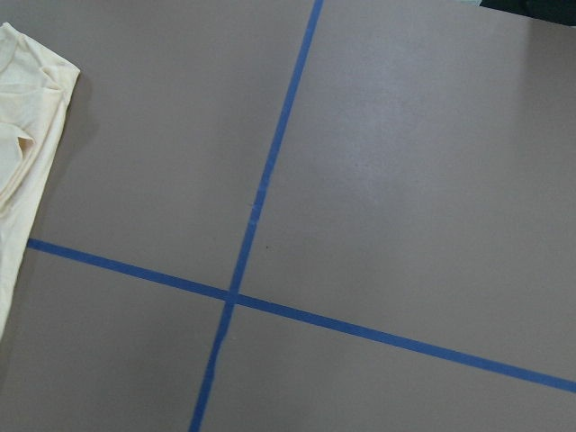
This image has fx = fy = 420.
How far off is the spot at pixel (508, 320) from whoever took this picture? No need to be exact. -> 41 cm
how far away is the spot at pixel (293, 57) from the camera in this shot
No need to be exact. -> 48 cm
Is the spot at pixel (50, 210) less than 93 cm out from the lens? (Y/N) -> Y
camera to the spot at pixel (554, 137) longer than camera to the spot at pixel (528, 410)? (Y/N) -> Y
